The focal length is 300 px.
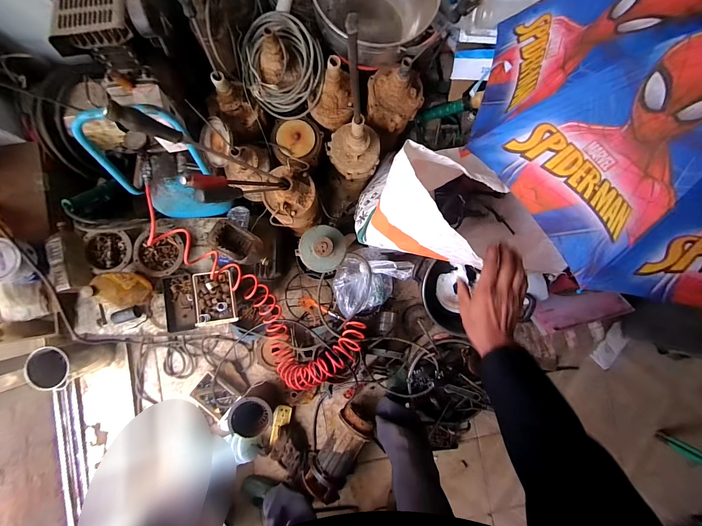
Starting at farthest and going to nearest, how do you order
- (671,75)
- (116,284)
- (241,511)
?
(241,511) → (116,284) → (671,75)

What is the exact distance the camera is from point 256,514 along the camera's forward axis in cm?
112.3

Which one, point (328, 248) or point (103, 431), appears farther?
point (103, 431)

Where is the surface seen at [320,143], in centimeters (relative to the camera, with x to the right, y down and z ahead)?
(-9.5, -37.1, 92.8)

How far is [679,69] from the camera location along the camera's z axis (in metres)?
0.45

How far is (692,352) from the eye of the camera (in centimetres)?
118.4

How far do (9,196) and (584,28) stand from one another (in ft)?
5.08

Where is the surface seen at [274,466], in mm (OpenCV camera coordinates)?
(-303, 812, 1187)

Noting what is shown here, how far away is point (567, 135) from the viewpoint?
53.5 cm

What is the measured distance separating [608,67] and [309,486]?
1391 mm

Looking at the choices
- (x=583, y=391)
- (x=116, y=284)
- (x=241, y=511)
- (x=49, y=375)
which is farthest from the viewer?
(x=583, y=391)

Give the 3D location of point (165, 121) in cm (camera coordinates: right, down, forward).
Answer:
(-41.5, -31.7, 66.9)

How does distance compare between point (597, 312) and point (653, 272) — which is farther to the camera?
point (597, 312)

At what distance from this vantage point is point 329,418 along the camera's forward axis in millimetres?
1195

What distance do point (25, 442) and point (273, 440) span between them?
33.22 inches

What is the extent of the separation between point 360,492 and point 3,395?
1.34 meters

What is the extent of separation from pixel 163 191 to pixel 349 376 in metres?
0.82

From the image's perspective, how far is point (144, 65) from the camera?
2.351 ft

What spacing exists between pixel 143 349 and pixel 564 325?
5.407ft

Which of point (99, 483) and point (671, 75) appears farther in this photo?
point (99, 483)

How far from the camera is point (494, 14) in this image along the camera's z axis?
0.78 meters

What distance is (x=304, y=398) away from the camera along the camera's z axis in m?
1.18

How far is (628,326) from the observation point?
52.03 inches
